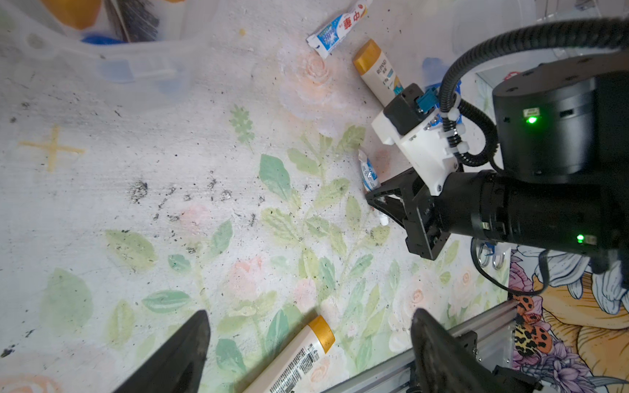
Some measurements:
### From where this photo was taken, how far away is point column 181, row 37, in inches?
8.3 inches

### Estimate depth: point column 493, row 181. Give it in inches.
8.1 inches

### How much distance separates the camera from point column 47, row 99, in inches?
6.7 inches

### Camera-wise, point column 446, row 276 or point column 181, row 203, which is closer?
point column 181, row 203

